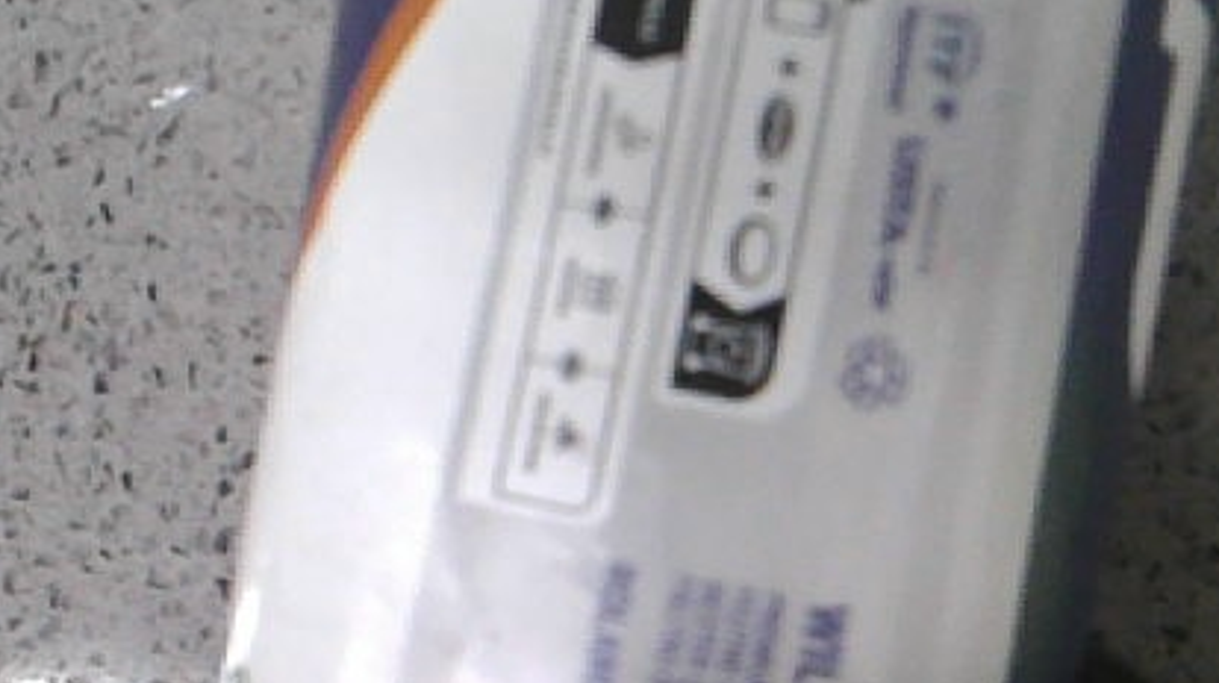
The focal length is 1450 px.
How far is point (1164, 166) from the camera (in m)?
0.10
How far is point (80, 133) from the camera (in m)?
0.18
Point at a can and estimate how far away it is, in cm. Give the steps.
Pixel: (769, 36)
Edge pixels: (280, 350), (1103, 497)
Span in the image = sqrt((1103 - 280)^2 + (497 - 350)^2) = 836 px
Real span: about 5.8 cm
Depth = focal length * real span / span in the image = 1450 * 5.8 / 836 = 10.1 cm
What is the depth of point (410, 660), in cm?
9.3
